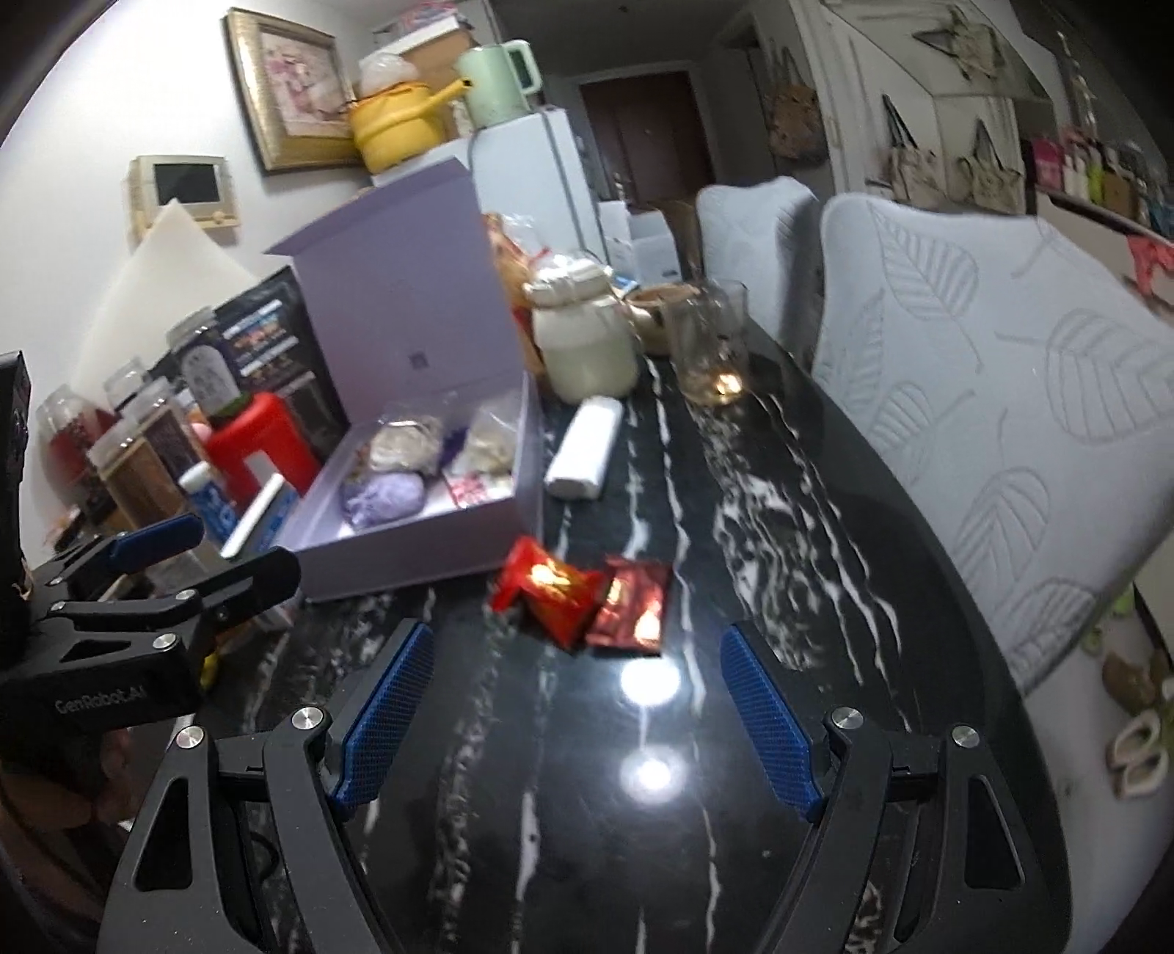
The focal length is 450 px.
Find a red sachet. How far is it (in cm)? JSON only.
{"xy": [629, 617], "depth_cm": 25.2}
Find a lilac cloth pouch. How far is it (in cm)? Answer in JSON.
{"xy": [385, 498], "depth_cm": 38.4}
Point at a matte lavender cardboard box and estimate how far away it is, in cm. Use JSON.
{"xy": [405, 303], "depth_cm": 41.4}
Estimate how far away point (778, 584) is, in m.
0.25
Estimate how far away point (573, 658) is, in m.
0.25
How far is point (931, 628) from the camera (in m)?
0.19
